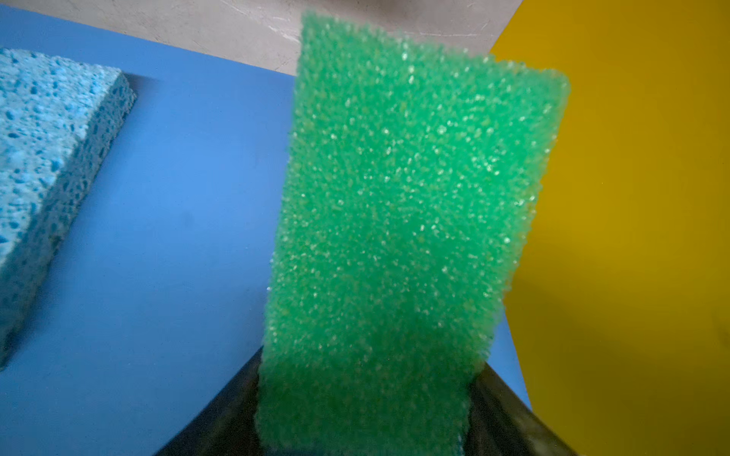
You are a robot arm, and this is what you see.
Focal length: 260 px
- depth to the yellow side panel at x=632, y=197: 9 centimeters.
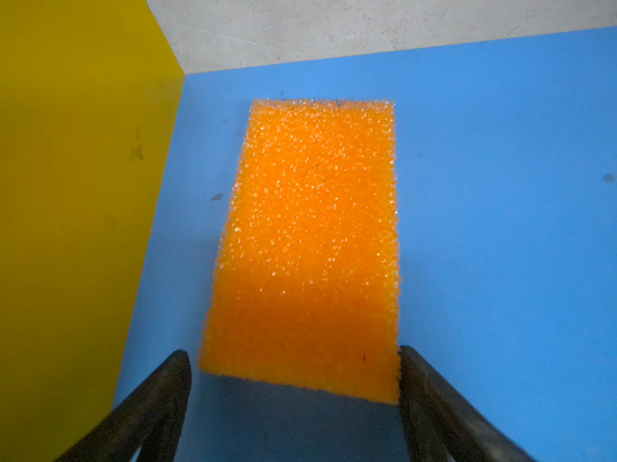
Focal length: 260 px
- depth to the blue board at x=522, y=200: 12 centimeters.
